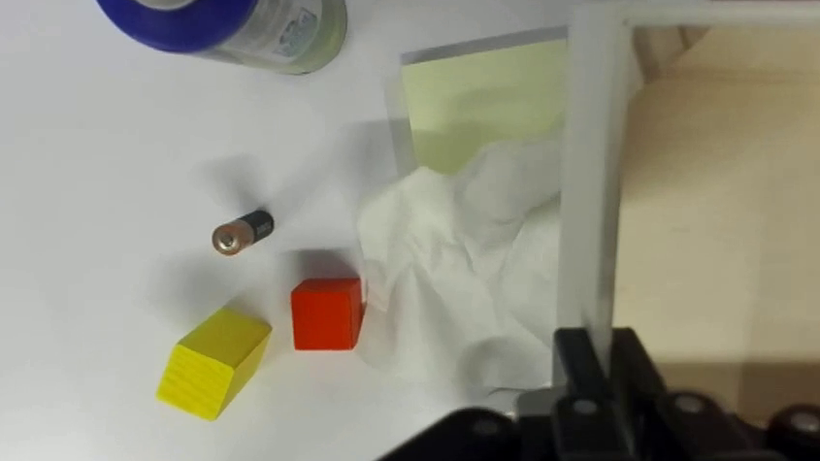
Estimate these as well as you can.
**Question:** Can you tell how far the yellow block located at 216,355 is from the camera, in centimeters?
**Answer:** 30.9cm

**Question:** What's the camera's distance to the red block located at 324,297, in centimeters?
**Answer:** 32.8cm

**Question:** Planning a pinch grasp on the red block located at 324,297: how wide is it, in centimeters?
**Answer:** 3.2cm

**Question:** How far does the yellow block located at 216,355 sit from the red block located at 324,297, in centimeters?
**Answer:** 5.3cm

